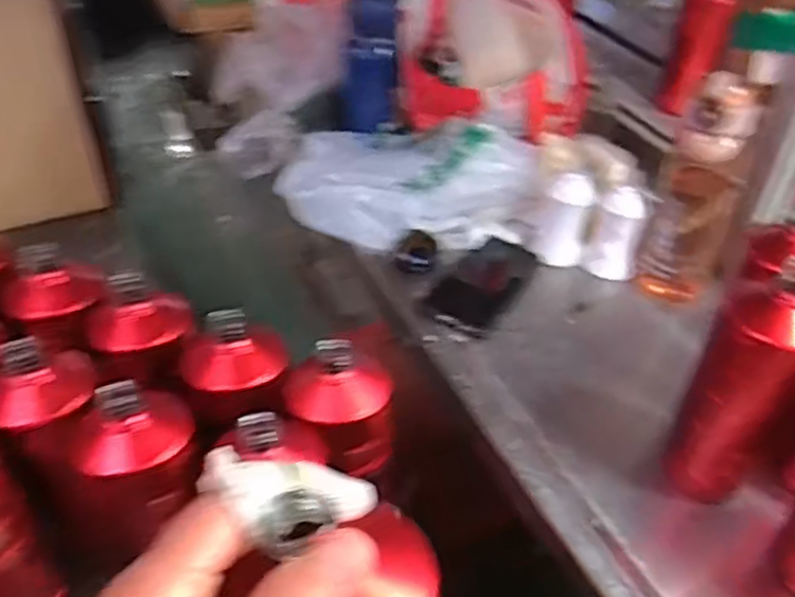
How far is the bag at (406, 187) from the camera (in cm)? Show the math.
Edges: (273, 187), (539, 180)
Real size ~ 31.1 cm
Size in the image = sqrt((539 - 273)**2 + (187 - 180)**2) = 266 px
Focal length ~ 710 px
Distance = focal length * real size / size in the image = 710 * 31.1 / 266 = 83.0 cm
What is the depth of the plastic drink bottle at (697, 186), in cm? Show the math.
Edges: (738, 75), (659, 299)
Real size ~ 24.9 cm
Size in the image = sqrt((738 - 659)**2 + (299 - 75)**2) = 238 px
Distance = focal length * real size / size in the image = 710 * 24.9 / 238 = 74.3 cm
